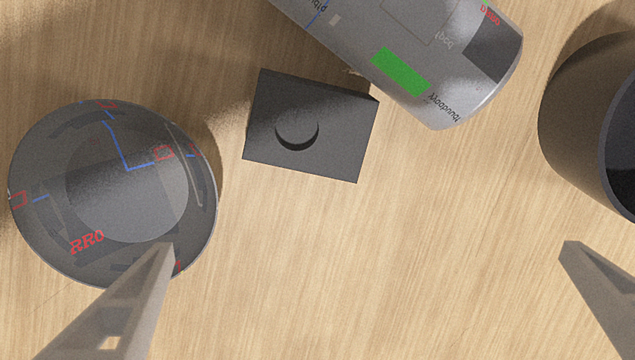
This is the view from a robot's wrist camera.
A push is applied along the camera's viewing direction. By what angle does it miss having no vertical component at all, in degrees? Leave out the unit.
72
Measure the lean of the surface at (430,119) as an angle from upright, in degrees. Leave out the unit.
24
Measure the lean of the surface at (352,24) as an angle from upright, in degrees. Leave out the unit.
56
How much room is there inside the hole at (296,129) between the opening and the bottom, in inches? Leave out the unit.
0.3
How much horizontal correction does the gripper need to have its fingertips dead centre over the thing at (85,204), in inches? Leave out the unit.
4.6
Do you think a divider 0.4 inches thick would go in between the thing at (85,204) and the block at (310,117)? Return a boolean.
True
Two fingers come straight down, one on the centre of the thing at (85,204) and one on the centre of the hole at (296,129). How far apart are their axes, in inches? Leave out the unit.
4.2
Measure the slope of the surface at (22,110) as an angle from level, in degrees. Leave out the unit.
0
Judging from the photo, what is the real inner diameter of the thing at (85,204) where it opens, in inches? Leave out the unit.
4.2
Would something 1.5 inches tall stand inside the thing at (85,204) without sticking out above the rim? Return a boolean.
False
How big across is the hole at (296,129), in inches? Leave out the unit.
0.9
